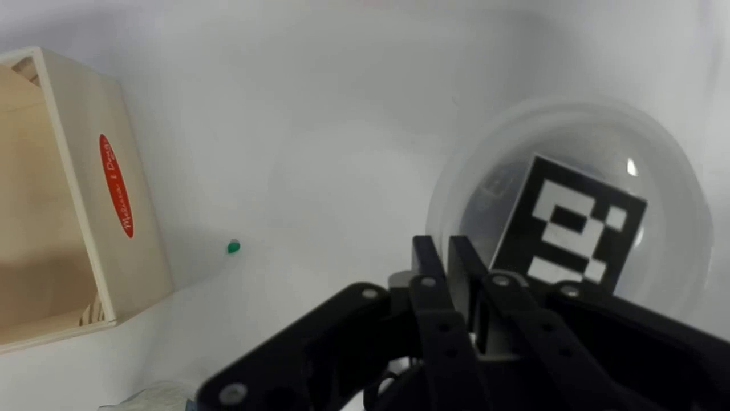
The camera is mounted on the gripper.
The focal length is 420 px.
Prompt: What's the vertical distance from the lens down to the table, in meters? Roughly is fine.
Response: 0.26

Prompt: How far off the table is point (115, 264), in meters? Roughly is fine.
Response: 0.05

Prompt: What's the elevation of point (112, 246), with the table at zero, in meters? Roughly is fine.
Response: 0.05

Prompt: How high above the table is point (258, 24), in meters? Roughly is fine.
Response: 0.00

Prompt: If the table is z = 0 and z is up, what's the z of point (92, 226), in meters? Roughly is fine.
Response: 0.06

